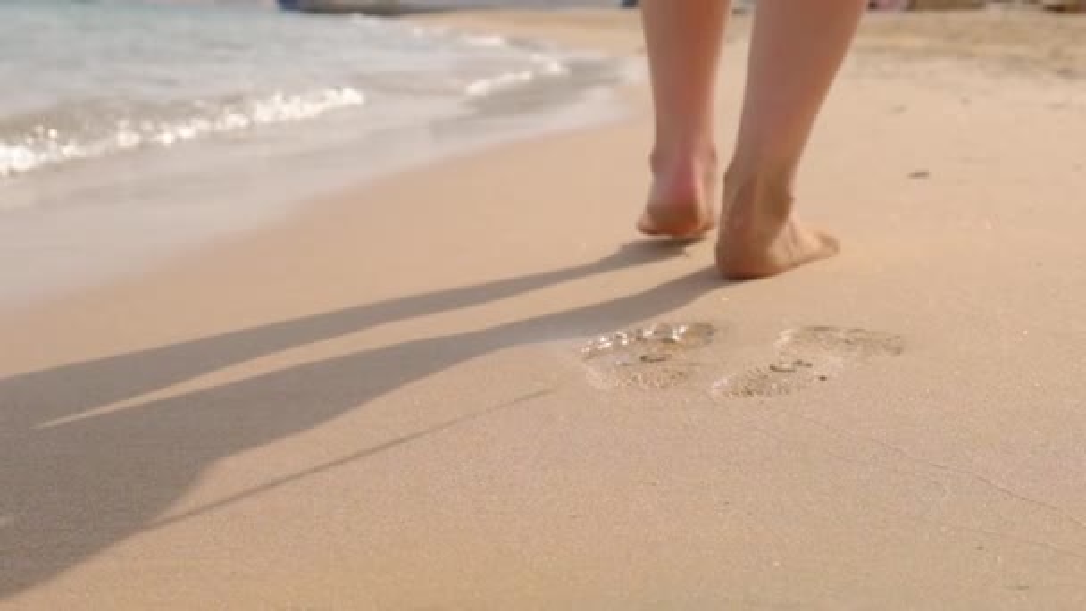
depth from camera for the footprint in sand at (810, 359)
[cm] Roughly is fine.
Maybe 183 cm.
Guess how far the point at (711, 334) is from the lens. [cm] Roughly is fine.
191 cm from the camera.
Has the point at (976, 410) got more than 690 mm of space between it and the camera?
Yes
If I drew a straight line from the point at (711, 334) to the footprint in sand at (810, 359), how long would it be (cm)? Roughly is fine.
Around 11 cm.
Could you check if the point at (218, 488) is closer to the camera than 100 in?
Yes
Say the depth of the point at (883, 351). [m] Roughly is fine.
That's 1.84 m.
